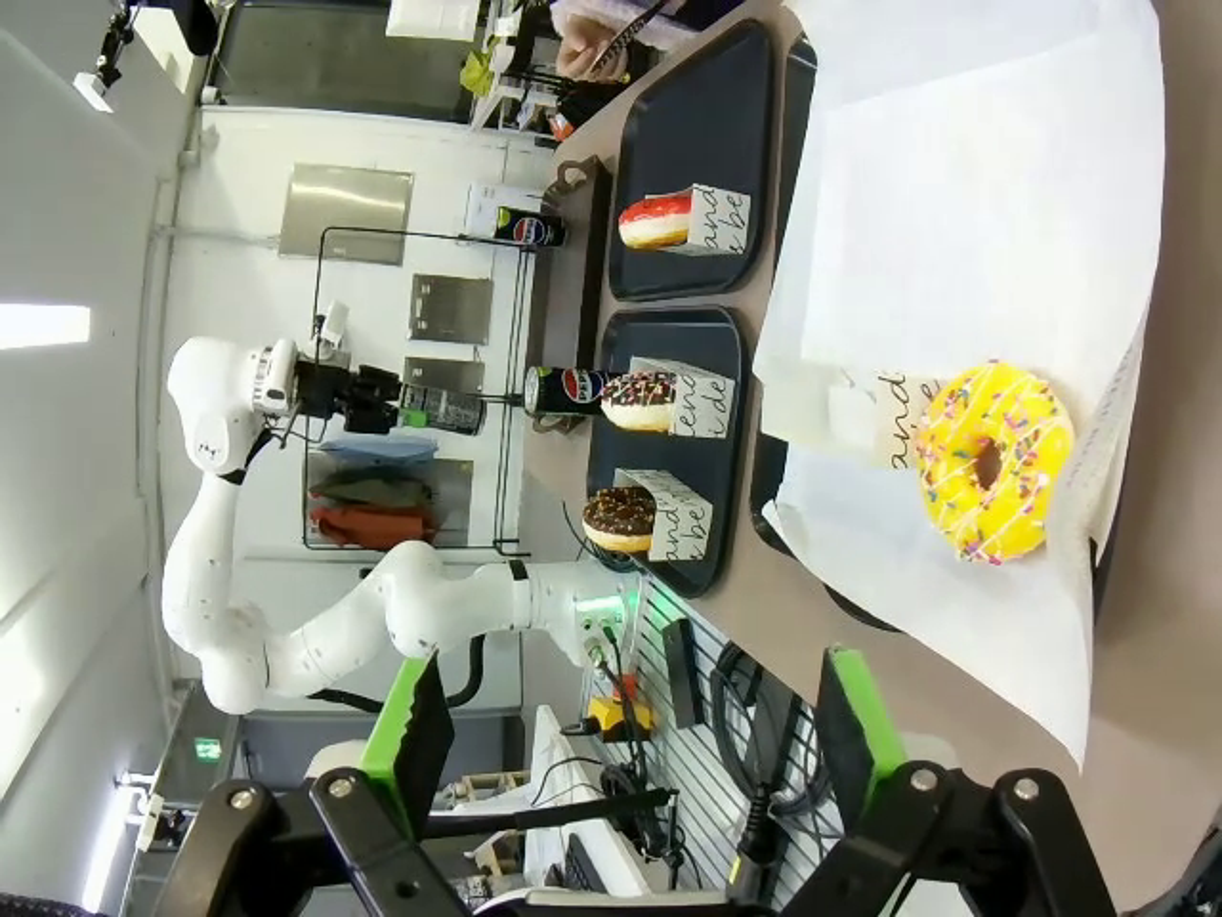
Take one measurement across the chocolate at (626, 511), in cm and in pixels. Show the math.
Real size: about 6.5 cm
Opposite edges: (585, 511), (653, 511)
Size in pixels = 653 - 585 = 68 px
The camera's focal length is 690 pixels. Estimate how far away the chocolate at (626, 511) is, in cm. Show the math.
Distance = focal length * real size / size in pixels = 690 * 6.5 / 68 = 66.0 cm
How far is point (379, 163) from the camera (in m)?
3.673
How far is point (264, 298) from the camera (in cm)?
363.4
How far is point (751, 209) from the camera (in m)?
0.545
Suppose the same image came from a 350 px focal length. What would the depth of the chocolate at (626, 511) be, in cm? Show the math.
Distance = focal length * real size / size in pixels = 350 * 6.5 / 68 = 33.5 cm
